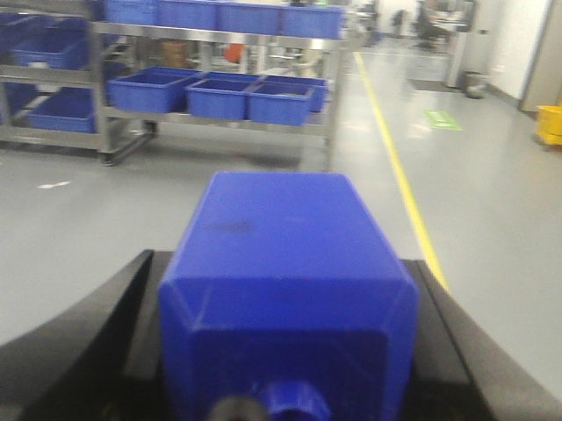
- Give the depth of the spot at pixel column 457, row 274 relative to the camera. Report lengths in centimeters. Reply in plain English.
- Close to 186.7 centimeters.
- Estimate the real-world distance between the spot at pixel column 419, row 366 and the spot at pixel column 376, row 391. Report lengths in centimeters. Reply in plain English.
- I'd say 1.0 centimeters.
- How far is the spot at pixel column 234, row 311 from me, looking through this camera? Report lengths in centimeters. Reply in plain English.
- Depth: 7.1 centimeters.
